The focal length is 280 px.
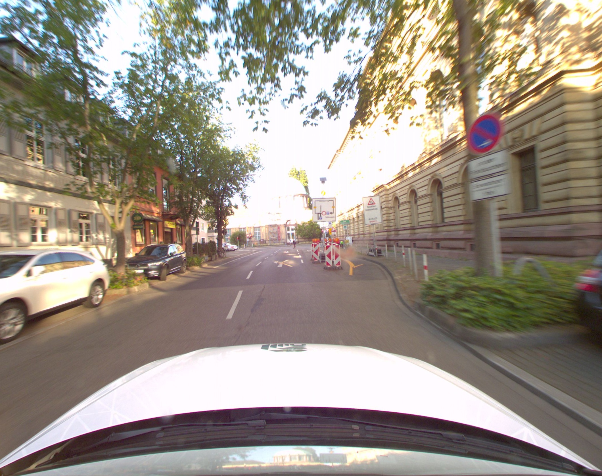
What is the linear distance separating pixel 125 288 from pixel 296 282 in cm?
622

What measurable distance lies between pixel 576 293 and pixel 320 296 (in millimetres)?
4704

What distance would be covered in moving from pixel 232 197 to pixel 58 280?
73.6ft

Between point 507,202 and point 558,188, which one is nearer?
point 558,188

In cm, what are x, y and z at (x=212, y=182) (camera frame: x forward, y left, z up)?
(2520, 844, 508)

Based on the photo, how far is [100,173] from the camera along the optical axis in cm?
937

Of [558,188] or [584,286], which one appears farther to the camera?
[558,188]

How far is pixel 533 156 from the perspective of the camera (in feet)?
32.8

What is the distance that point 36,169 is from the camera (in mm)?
11201

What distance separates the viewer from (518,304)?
160 inches

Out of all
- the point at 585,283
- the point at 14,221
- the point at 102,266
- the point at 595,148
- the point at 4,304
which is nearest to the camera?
the point at 585,283

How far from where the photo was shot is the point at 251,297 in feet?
24.0

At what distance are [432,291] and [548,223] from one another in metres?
7.12

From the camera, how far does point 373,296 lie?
730cm

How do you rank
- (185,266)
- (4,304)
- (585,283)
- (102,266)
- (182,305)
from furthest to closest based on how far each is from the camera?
(185,266) > (102,266) > (182,305) > (4,304) > (585,283)

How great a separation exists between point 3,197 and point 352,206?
38587 mm

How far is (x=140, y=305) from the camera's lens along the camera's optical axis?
7.35m

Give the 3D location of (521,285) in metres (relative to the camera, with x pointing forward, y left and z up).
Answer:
(4.35, -3.22, -0.69)

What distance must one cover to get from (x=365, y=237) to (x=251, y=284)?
28.2 metres

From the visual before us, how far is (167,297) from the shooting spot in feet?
26.7

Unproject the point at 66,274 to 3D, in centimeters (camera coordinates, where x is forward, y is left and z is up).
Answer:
(633, 579, -90)

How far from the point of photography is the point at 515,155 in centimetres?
1077

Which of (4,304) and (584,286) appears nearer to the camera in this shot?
(584,286)
